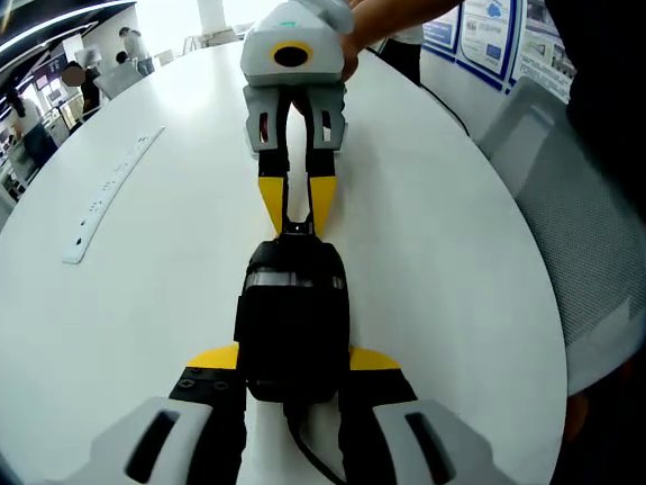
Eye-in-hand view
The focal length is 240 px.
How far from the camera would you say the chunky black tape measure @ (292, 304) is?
That's 8.4 centimetres.

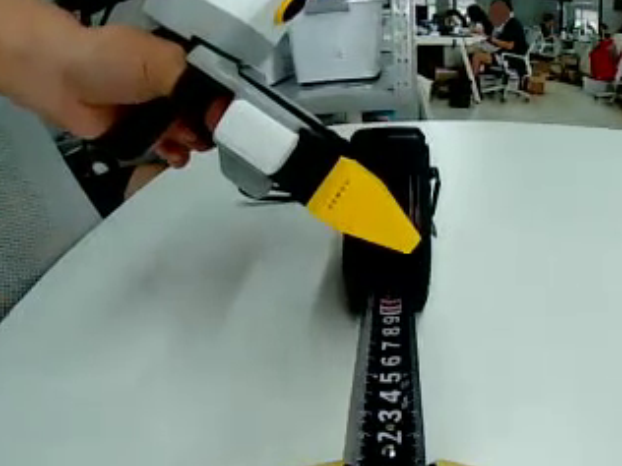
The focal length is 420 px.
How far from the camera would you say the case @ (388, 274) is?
That's 20.2 centimetres.

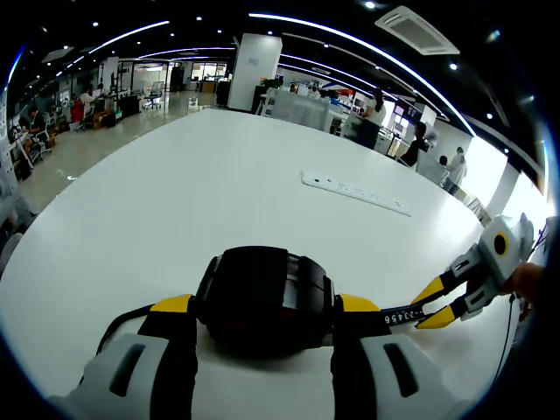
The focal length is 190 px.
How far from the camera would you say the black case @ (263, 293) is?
That's 7.5 centimetres.

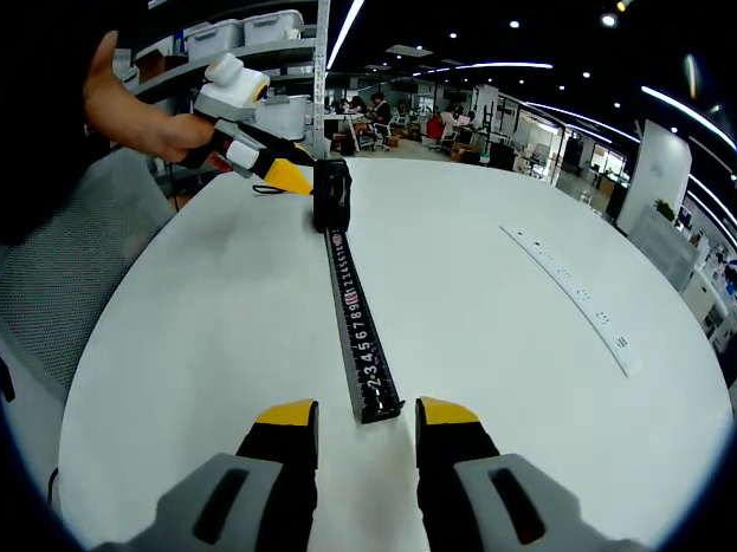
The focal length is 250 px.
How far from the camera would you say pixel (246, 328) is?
That's 18.5 centimetres.

